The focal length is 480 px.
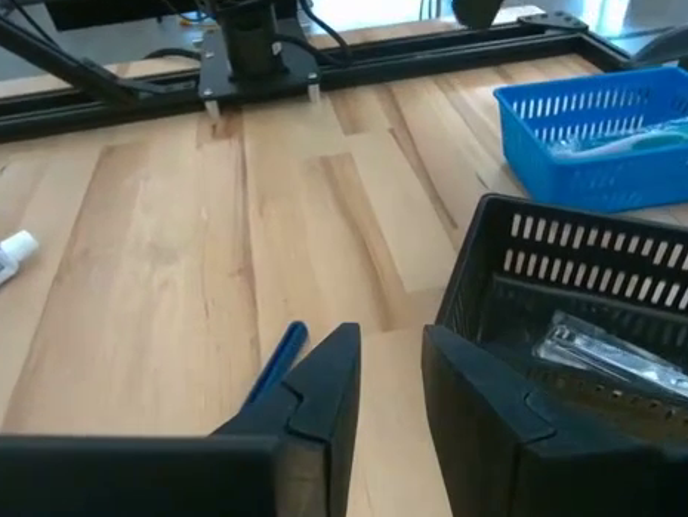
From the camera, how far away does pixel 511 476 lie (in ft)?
0.215

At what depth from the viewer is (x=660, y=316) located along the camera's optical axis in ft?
0.872

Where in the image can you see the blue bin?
[623,125]

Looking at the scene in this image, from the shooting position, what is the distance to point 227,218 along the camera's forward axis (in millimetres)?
370

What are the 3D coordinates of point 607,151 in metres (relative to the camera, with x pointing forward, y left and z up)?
(0.306, -0.171, 0.069)

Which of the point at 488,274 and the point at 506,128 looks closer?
the point at 488,274

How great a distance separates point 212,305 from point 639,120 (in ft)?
1.247

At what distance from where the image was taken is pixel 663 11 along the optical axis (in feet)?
9.587

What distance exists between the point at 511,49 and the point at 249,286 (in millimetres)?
418

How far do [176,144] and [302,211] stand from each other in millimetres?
173

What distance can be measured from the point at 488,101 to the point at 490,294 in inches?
10.45

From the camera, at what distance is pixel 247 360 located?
0.891 ft

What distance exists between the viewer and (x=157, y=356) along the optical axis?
279mm

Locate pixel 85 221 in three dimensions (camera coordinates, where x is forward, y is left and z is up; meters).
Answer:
(0.382, 0.203, 0.029)

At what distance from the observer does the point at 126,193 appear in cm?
40.7

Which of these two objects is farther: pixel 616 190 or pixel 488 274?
pixel 616 190

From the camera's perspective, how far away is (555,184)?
32.0 centimetres

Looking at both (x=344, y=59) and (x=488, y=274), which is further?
(x=344, y=59)
